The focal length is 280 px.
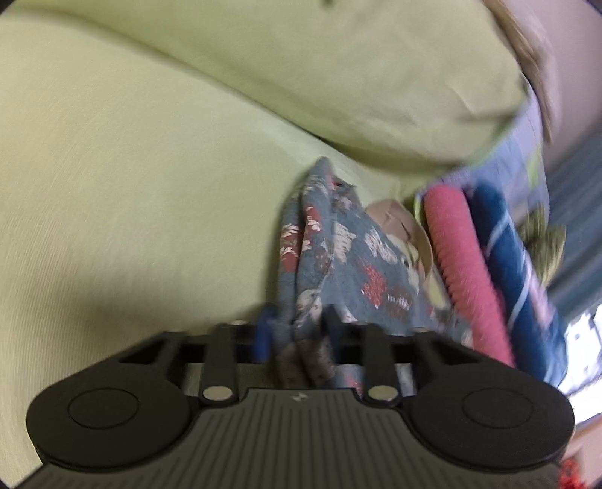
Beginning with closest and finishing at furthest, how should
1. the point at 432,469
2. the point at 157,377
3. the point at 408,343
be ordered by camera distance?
the point at 432,469 → the point at 157,377 → the point at 408,343

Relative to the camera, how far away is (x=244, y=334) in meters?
0.099

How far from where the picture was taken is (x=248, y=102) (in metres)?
0.360

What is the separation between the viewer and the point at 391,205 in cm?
41.9

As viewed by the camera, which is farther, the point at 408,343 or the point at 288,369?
the point at 288,369

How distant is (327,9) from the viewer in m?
0.268

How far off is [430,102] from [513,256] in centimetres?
31.9

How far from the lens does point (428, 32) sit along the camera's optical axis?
30.1 centimetres

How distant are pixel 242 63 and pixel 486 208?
51.5 cm

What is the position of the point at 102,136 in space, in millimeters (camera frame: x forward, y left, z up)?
(160, 150, 82)

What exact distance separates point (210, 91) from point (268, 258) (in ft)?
0.823

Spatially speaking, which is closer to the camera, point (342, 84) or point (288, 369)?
point (288, 369)

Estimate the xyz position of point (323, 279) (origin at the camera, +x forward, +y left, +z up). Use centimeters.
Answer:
(16.3, -1.2, -1.9)

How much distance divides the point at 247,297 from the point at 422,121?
42.7cm

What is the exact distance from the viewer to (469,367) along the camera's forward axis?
6.3cm

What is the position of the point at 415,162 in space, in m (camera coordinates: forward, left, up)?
(0.515, -0.227, 0.167)

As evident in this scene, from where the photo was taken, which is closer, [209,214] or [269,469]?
[269,469]

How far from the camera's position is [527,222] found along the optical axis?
71.9 centimetres

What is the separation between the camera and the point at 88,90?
17.0 cm

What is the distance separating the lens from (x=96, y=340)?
3.90 inches

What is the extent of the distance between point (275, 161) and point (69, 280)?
0.806 feet

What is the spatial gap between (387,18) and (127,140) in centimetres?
36.3

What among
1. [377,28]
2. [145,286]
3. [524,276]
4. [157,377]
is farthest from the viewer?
[524,276]
